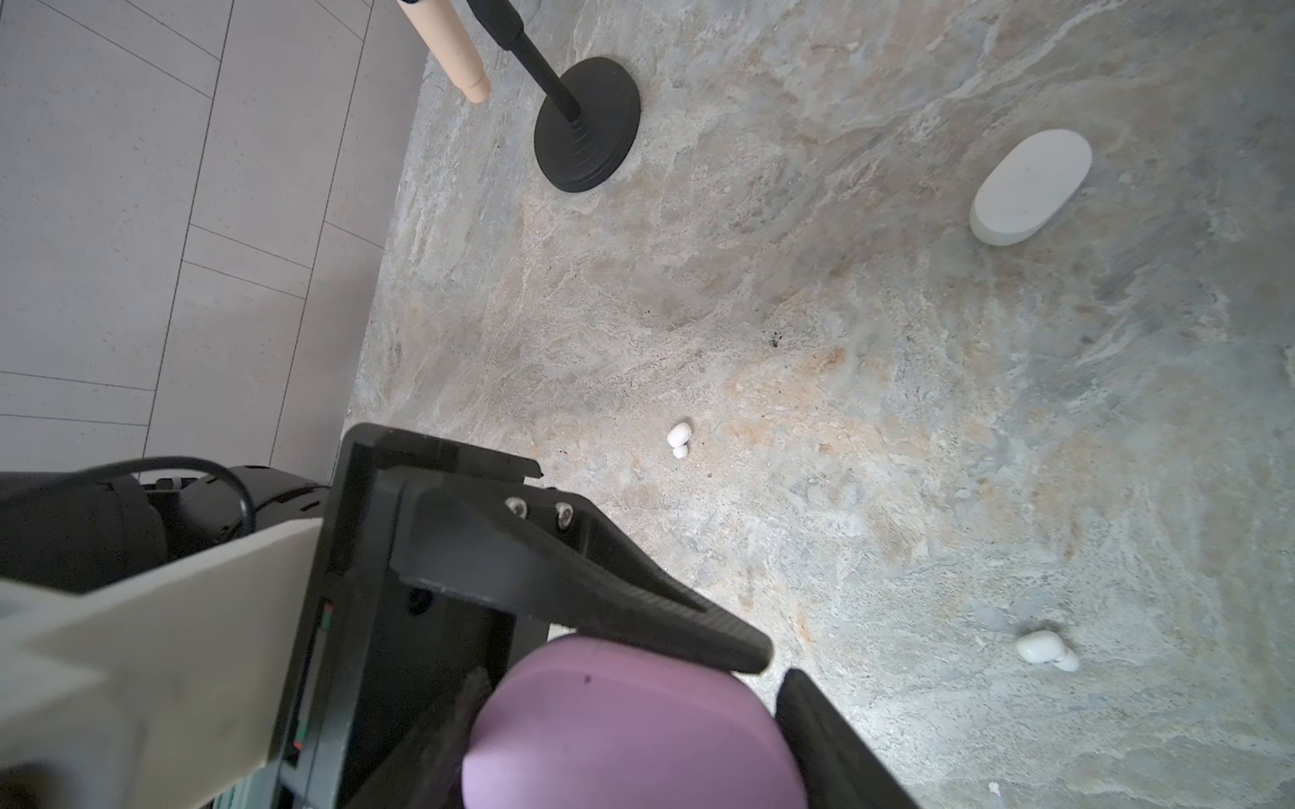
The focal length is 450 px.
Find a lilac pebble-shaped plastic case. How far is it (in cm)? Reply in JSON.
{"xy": [629, 749], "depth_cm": 7.5}
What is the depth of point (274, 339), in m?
0.588
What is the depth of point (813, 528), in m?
0.330
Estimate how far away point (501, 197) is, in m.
0.503
